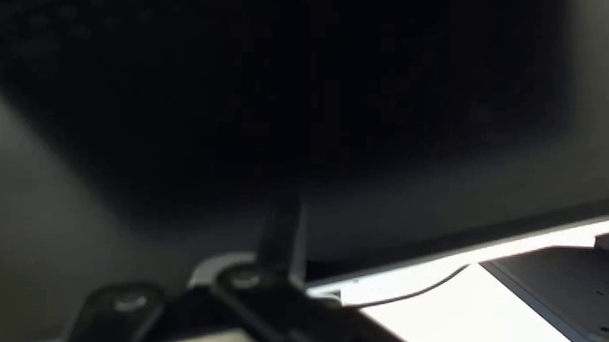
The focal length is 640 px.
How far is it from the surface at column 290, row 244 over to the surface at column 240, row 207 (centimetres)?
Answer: 5.1
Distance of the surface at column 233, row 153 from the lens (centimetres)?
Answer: 19.4
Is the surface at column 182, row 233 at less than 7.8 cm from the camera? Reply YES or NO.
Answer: NO
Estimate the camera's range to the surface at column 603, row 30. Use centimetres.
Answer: 18.3
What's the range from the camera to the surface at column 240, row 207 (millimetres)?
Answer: 179
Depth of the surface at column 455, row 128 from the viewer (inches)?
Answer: 6.9
